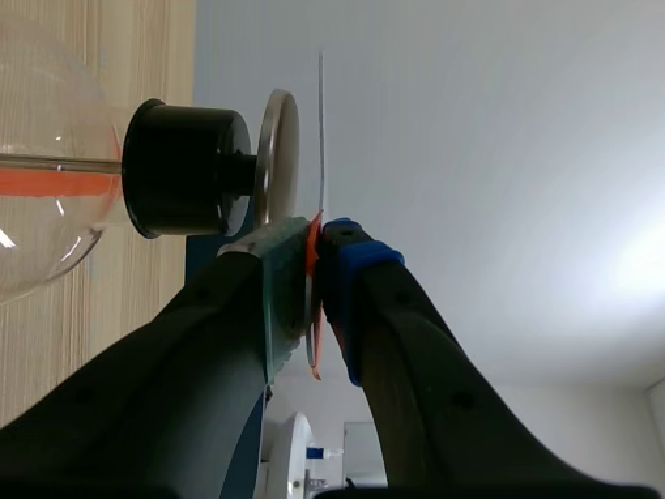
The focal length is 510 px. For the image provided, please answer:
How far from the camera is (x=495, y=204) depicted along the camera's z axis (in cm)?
145.7

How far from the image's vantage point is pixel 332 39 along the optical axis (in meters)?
1.065

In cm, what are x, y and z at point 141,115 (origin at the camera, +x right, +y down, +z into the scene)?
(-5.0, -3.5, 13.5)

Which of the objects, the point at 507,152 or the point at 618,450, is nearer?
the point at 507,152

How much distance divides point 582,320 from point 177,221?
2146 mm

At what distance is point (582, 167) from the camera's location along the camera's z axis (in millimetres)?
1307

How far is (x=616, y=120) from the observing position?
1.174m

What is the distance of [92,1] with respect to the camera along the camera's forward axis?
324mm

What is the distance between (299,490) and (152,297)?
81.14 inches

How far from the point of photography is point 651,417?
2.482m

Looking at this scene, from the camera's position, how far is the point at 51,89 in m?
0.134

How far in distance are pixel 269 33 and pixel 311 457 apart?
195.3 centimetres

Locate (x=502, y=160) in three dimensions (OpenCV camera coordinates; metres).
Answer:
(0.446, -0.235, 1.309)

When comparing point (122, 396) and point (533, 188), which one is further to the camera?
point (533, 188)

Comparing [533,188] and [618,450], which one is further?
[618,450]

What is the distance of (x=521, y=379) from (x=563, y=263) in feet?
3.488

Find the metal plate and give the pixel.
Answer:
(277,165)

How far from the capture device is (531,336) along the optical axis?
2139mm
